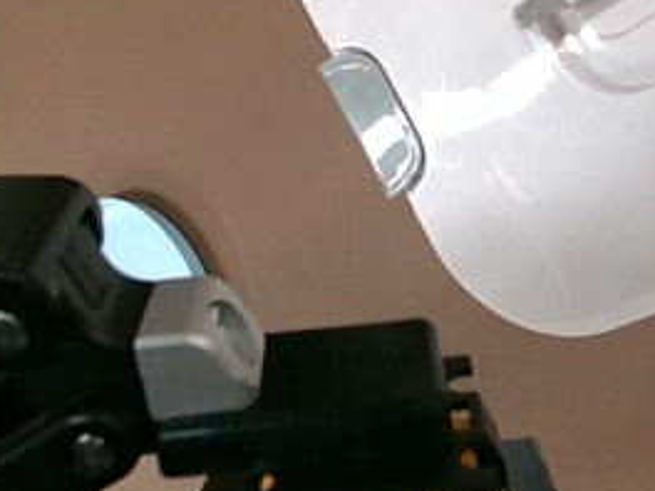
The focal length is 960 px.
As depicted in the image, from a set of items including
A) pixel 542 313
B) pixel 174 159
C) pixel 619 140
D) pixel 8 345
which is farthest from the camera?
pixel 174 159

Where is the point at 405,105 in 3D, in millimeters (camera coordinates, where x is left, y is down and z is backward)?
(-32, -58, -391)

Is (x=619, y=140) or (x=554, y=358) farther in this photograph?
(x=554, y=358)

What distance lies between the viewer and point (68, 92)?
82.0cm

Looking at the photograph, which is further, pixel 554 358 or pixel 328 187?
pixel 328 187

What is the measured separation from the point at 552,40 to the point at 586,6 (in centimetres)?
1.9

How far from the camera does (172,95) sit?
2.400 feet

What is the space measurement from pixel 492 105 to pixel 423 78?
3.3cm

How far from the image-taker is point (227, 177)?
2.357 ft

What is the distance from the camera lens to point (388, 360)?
0.498ft

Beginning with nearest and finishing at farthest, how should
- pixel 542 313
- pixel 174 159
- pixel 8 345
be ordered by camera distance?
pixel 8 345 → pixel 542 313 → pixel 174 159

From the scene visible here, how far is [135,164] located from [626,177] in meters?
0.52

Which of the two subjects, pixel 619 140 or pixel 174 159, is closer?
pixel 619 140

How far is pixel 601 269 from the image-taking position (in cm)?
36.0

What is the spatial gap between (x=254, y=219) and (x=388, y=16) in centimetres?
34.5

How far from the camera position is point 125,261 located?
811mm

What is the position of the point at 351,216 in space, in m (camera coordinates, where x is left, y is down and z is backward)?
(-0.017, -0.020, -0.646)

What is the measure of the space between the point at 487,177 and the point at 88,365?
25.9cm

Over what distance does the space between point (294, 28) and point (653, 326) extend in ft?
0.97

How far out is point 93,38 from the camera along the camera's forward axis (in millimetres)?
776

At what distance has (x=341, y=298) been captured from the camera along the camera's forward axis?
0.68 meters

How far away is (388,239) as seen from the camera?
62.8 centimetres

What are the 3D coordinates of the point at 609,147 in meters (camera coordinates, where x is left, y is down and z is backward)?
(-0.103, -0.036, -0.340)
